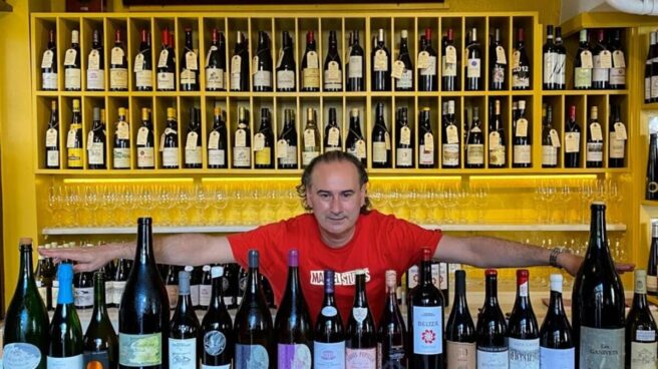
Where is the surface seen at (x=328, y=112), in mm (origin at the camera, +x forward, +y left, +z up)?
(2801, 2, 308)

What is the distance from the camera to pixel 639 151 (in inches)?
103

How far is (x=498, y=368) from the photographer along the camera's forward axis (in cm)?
105

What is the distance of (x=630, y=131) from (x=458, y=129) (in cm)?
68

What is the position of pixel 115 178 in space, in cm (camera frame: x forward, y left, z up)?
(282, 92, 2)

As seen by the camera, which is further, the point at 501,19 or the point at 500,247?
the point at 501,19

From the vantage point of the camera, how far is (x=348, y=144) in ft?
8.99

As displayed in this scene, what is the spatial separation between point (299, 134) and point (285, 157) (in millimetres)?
110

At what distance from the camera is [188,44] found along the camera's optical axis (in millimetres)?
2682

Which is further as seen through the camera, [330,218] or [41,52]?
[41,52]

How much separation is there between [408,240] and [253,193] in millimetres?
1158

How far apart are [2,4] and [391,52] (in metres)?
1.54

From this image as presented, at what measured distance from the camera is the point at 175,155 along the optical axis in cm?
264

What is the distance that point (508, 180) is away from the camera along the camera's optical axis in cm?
285

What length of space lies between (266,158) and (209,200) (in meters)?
0.30

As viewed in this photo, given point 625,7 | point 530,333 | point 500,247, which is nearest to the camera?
point 530,333

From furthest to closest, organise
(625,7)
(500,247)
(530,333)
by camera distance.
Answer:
(625,7)
(500,247)
(530,333)

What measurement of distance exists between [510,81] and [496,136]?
0.74ft

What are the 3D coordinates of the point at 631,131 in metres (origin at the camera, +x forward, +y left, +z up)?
(2.61, -1.21, 0.21)

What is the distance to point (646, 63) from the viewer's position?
2.57m

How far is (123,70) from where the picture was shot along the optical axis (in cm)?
262

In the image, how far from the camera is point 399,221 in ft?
5.73

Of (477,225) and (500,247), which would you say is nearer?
(500,247)
